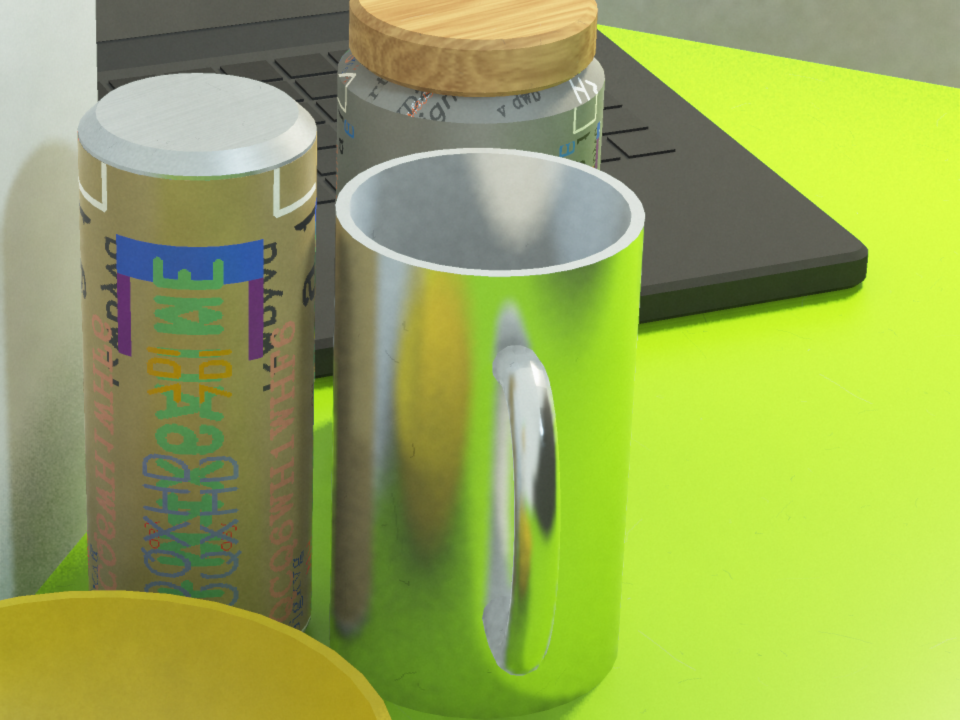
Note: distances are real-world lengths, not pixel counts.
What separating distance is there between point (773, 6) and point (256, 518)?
548 mm

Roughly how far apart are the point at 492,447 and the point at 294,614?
78 mm

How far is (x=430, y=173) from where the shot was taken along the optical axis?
0.762 metres

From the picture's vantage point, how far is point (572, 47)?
801 millimetres

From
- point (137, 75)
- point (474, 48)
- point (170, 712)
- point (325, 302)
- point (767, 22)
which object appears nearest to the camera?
point (170, 712)

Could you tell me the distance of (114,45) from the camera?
1.068 m

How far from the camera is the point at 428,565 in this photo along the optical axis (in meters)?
0.739

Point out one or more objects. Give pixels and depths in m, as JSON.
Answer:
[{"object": "mug", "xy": [479, 424], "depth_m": 0.720}]

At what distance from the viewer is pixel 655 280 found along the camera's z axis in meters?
0.939

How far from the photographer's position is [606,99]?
105.6cm

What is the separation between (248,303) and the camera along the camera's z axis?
0.722m

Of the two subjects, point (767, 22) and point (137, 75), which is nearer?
point (137, 75)

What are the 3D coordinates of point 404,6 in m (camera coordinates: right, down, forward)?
(-0.019, -0.087, 0.807)

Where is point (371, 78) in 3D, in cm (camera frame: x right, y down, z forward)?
(-2.7, -6.9, 80.7)

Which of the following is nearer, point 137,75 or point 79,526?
point 79,526

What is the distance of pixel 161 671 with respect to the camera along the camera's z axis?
2.362 feet

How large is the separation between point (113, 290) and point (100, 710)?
0.093 m

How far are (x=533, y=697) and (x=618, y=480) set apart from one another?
54 mm
